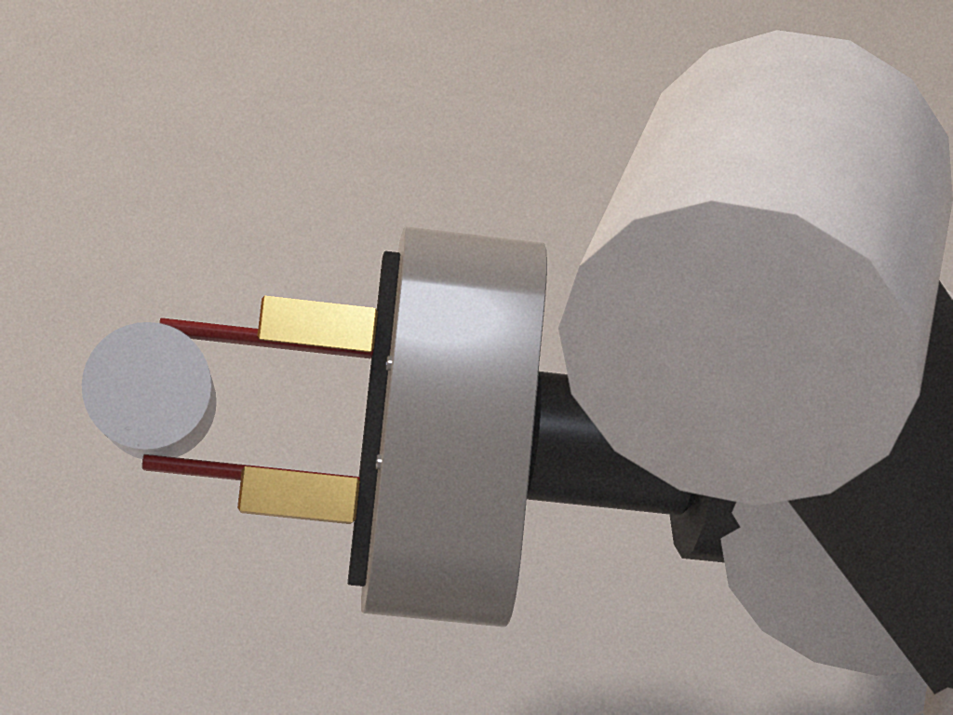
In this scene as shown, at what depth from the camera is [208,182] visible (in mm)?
1052

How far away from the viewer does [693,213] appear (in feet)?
1.559

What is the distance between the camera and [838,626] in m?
0.640

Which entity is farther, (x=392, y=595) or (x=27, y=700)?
(x=27, y=700)

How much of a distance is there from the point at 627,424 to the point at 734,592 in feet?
0.489

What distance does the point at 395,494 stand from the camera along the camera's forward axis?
24.21 inches

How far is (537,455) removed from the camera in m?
0.630

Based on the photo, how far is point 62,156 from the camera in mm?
1075

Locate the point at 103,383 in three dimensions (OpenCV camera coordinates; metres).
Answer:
(-0.124, 0.009, 0.612)

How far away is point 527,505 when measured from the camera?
82.0 centimetres

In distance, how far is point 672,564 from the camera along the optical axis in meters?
0.789

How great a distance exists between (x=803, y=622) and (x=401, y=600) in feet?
0.468

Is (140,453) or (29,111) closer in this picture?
(140,453)

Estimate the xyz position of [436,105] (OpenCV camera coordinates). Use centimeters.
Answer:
(-2.5, -15.5, 113.2)

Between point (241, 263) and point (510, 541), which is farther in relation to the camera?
point (241, 263)

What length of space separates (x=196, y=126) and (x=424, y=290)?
1.701 ft

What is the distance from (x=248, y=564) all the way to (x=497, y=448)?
20.4 cm
